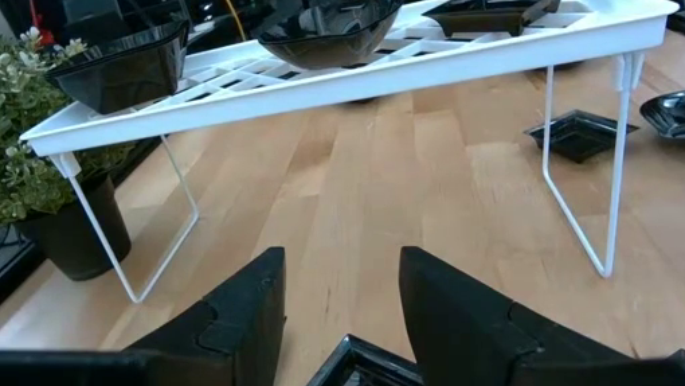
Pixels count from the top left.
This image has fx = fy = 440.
Would the tool's pointing direction hit within 20 mm of the dish @ (344, 39)? True or false?

False.

Tell me the sideways offset of the small square black plate @ (583, 133) relative to the end effector. Measure in millimetres. No need to be exact. Just the number. Use signs: + is right.

226

What's the approach distance from the fingertips to the small square black plate @ (583, 133) in millimetres? No need to be exact. Just the number.

262

How far forward along the tool axis does the dish @ (344, 39) sit relative to the gripper's fingertips in millimetres? No need to be exact. Just the number.

138

